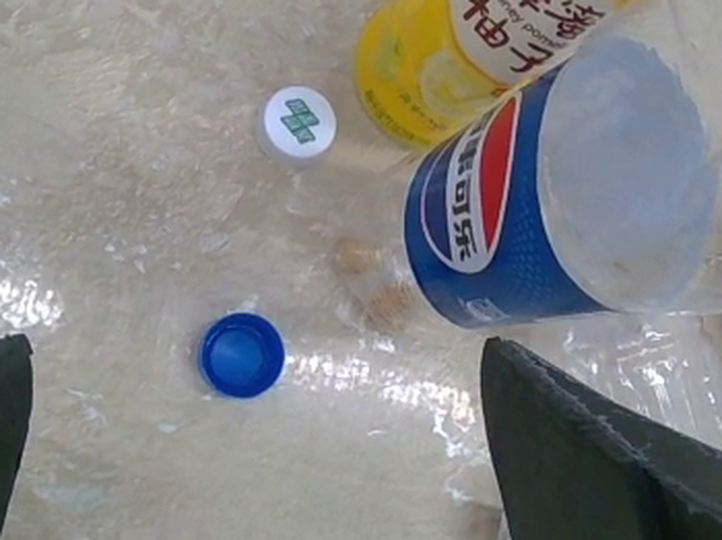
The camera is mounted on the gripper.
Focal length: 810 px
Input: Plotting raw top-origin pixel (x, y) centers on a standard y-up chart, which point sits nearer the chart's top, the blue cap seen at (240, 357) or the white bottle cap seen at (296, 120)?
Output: the blue cap
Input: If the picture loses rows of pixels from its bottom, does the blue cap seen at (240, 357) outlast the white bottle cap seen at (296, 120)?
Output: no
